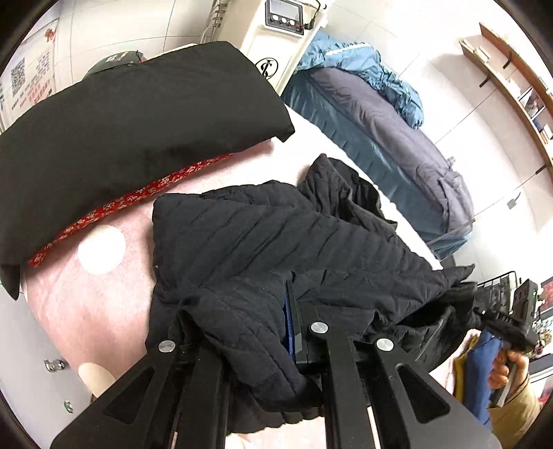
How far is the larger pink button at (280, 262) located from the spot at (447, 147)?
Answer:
This photo doesn't show any larger pink button.
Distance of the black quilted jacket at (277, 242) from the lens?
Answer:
Somewhere near 8.8 inches.
